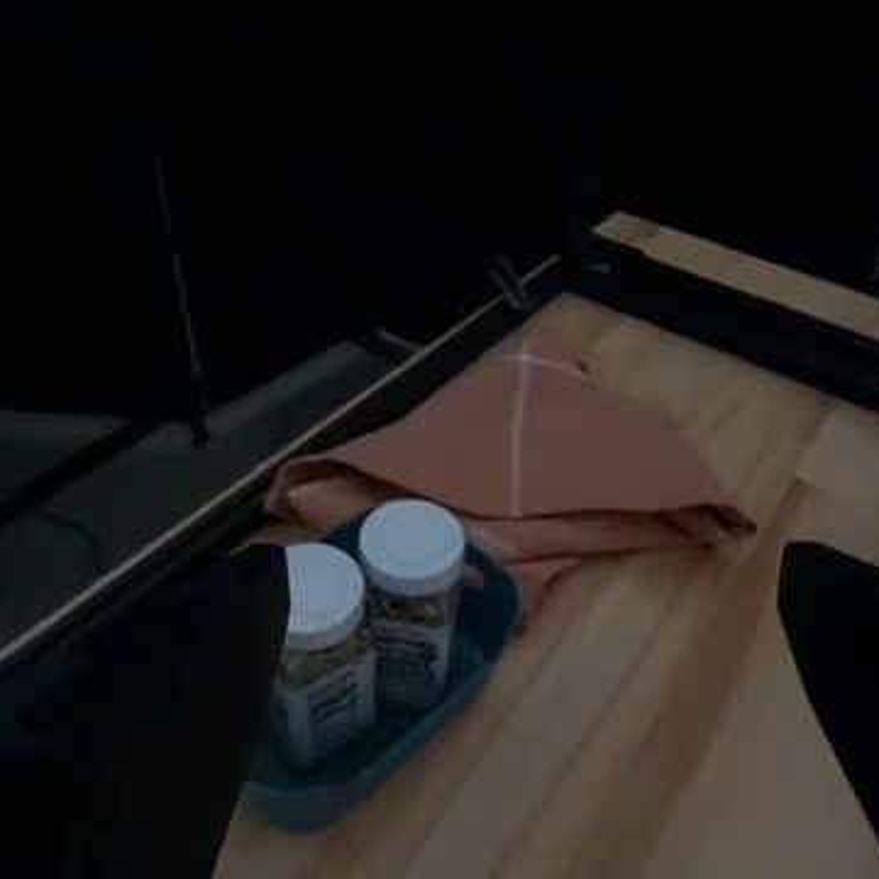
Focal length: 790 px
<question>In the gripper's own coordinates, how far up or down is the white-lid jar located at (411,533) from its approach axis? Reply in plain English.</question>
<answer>In the gripper's own frame, the vertical correction needed to align with the white-lid jar located at (411,533) is 9.5 centimeters down.</answer>
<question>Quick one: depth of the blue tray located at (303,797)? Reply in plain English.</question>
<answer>From the lens, the blue tray is about 31.2 centimeters away.</answer>
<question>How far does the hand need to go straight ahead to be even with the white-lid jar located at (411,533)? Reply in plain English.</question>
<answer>Projected onto the approach axis, the distance from the fingertips to the white-lid jar located at (411,533) comes to 21.0 centimeters.</answer>
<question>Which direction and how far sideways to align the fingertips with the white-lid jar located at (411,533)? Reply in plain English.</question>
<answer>The sideways correction needed to align the end effector with the white-lid jar located at (411,533) is 3.6 centimeters to the left.</answer>
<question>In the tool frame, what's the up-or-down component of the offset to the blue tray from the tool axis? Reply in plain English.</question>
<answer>The gripper's vertical error to the blue tray, expressed in its own frame, is 18.1 centimeters down.</answer>
